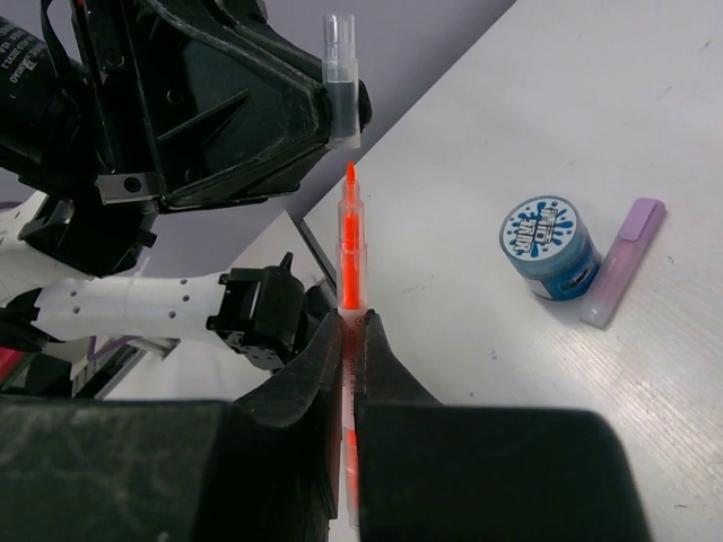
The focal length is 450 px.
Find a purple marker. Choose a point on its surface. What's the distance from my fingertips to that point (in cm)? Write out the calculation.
Where the fingertips would meet: at (354, 324), depth ≈ 14.9 cm
Purple marker: at (641, 225), depth ≈ 35.7 cm
Ahead = object depth - fingertip depth = 35.7 - 14.9 = 20.8 cm
Right of the fingertips ≈ 22.5 cm
Down from the fingertips ≈ -5.4 cm
Distance = sqrt(ahead^2 + right^2 + down^2) = sqrt(20.8^2 + 22.5^2 + (-5.4)^2) = 31.1 cm
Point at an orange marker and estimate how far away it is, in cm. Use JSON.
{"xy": [353, 245], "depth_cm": 13.2}
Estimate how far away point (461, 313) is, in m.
0.438
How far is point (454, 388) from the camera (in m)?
0.403
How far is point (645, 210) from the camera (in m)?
0.361
